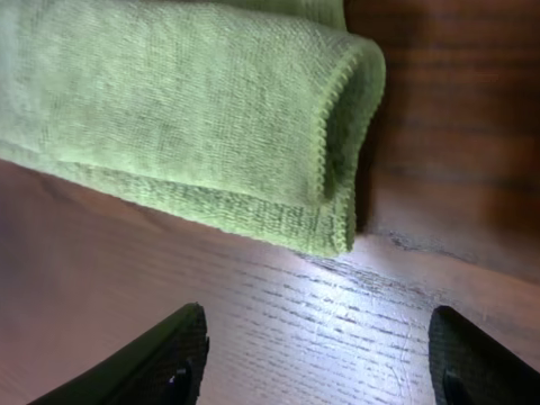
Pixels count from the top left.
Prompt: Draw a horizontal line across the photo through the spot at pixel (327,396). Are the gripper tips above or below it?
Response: above

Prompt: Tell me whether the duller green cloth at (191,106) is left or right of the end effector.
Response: left

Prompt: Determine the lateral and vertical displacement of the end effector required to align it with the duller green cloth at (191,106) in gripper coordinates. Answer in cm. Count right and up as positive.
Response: -4.4, 4.8

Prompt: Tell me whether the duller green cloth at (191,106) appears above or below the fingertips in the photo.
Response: above

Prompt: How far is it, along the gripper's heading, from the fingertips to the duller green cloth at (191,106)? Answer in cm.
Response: 5.9

